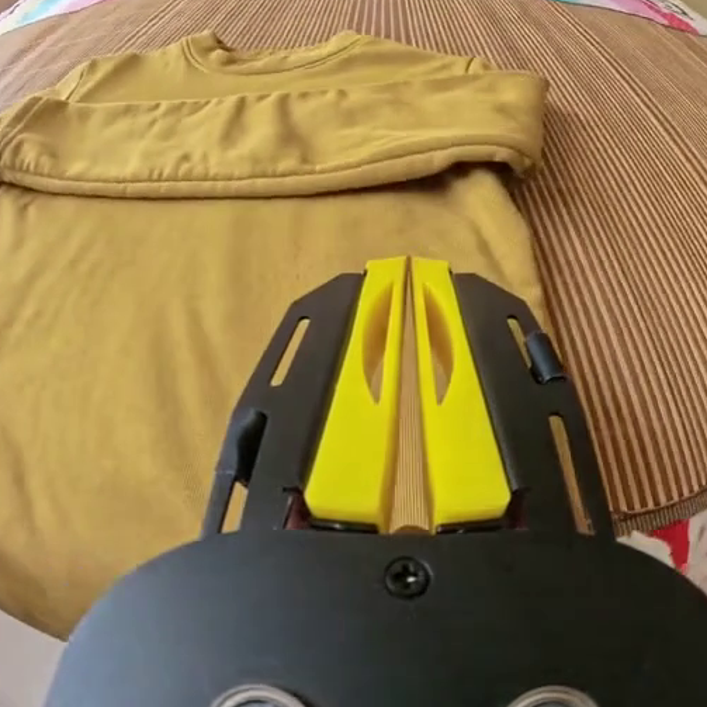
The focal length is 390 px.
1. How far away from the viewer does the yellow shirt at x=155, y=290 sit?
about 23.9 centimetres
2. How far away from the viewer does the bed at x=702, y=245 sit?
about 25.6 centimetres
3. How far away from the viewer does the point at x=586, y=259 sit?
about 25.1 centimetres
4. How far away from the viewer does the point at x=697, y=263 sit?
about 24.5 centimetres
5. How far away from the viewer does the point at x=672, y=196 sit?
about 28.3 centimetres
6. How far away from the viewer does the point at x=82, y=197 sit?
about 28.0 centimetres
